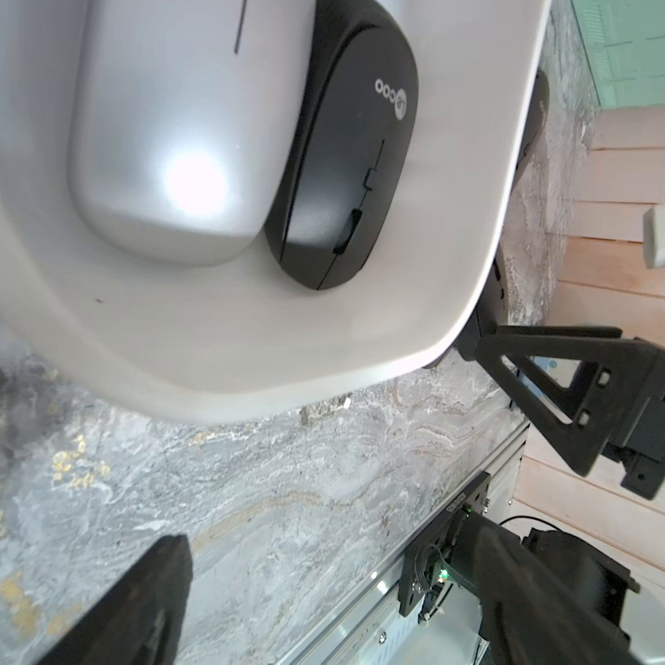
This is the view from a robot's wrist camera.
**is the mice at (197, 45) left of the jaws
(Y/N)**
Y

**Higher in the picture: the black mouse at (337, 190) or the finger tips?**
the black mouse at (337, 190)

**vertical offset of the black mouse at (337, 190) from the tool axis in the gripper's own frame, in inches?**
up by 2.6 inches

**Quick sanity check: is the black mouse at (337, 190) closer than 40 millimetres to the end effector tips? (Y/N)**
N

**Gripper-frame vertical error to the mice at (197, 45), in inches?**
up by 4.0 inches

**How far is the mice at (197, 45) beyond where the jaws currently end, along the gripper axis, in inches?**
1.6 inches

